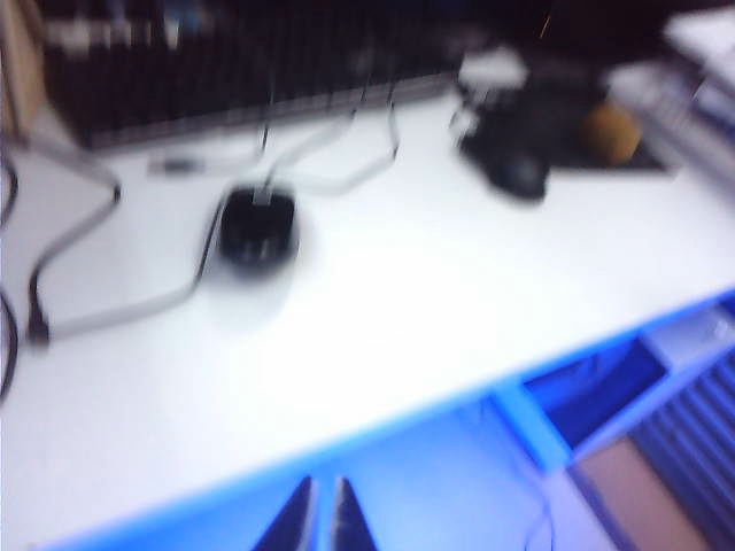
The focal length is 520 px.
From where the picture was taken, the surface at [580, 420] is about 105.6 cm away.
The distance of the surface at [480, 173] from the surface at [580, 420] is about 71.8 cm.
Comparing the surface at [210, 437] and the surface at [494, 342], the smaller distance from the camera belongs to the surface at [210, 437].
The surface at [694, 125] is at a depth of 70.1 cm.
